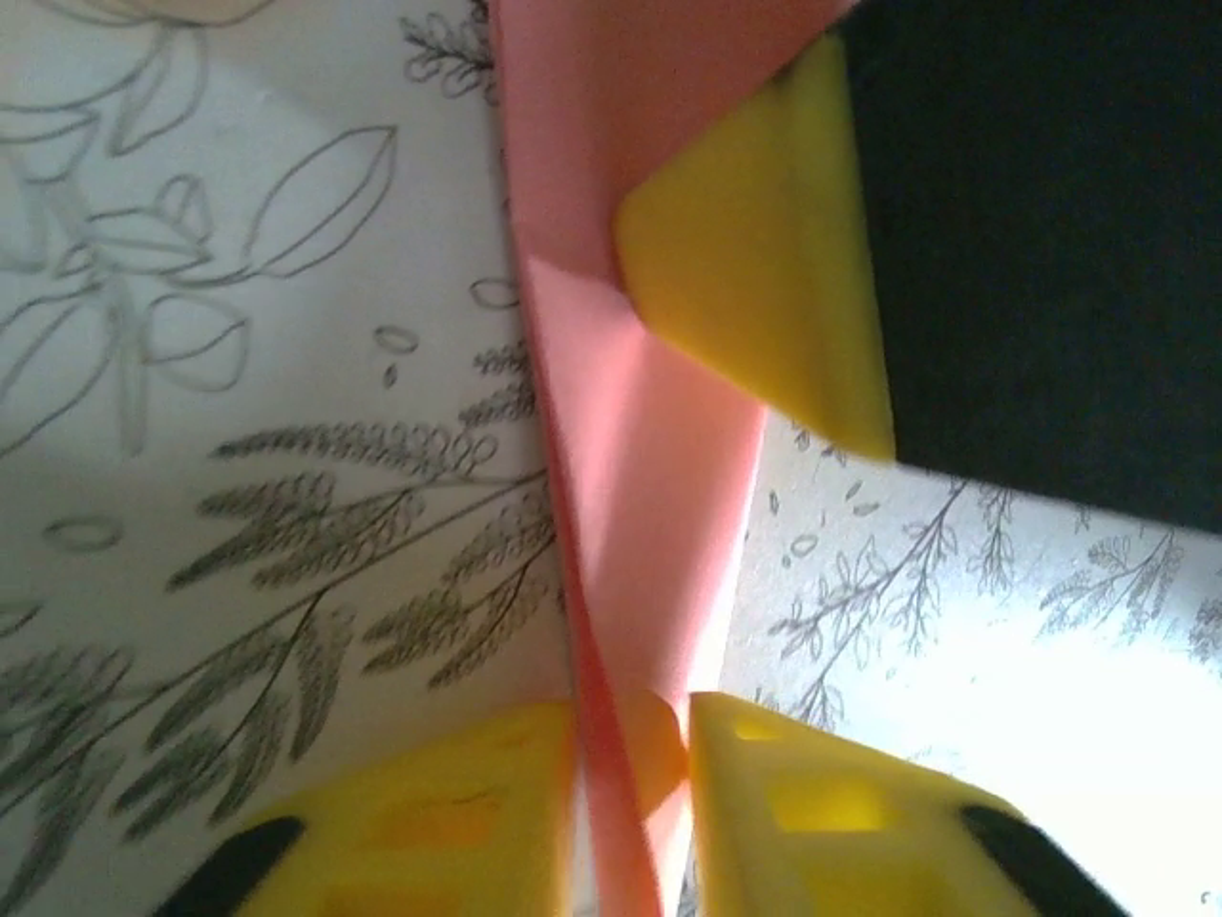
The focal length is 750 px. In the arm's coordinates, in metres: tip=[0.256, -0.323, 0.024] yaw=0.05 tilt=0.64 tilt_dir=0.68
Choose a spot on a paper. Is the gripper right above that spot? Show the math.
Paper: at (640, 554)
Going straight down, the gripper lands at: (613, 718)
Offset right in the image ≈ 0.004 m
Offset up in the image ≈ 0.022 m
Image right, in the arm's axes = (cos(yaw), sin(yaw)) = (cos(0.05), sin(0.05)) = (0.999, 0.050)
Image up, in the arm's axes = (-sin(yaw), cos(yaw)) = (-0.050, 0.999)
Move = offset right · image right + offset up · image up = 0.004 · (0.999, 0.050) + 0.022 · (-0.050, 0.999) = (0.003, 0.022) m
New position = tip + move = (0.256, -0.323) + (0.003, 0.022) = (0.259, -0.301) m
Distance to move = √(0.003² + 0.022²) = 0.022 m
Lined up (within 0.02 m)? 0.022 ≥ 0.02, so no
